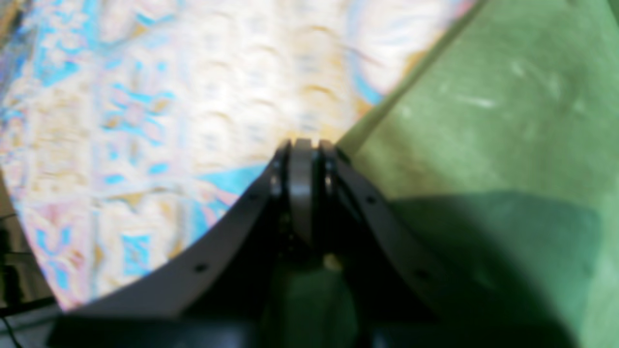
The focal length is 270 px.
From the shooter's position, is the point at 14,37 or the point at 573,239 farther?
the point at 14,37

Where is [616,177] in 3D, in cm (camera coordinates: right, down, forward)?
(9.8, 0.1, 8.3)

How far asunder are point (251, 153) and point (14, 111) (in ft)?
0.722

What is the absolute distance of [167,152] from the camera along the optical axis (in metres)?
0.152

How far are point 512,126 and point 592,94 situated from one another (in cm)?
2.4

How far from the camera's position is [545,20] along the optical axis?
8.8 centimetres

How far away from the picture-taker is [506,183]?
0.094 metres

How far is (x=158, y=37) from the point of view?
151 millimetres

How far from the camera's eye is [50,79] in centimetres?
18.8

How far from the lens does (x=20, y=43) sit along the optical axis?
0.199m

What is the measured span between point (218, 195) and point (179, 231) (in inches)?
1.40

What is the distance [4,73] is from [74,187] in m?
0.125

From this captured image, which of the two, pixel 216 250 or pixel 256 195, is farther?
pixel 256 195

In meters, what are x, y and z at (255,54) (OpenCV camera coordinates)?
(-0.027, -0.059, 0.131)

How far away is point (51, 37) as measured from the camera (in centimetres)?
18.5

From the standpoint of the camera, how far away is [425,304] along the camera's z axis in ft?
0.161

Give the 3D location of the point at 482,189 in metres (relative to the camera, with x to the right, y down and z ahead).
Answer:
(0.063, 0.006, 0.096)

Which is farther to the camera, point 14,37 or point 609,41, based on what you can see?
point 14,37

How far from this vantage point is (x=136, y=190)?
16.2 centimetres

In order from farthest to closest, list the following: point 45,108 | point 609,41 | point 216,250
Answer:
point 45,108
point 609,41
point 216,250

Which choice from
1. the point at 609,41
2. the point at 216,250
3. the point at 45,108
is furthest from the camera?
the point at 45,108

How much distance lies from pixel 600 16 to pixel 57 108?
292 millimetres

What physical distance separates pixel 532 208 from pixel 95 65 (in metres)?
0.245
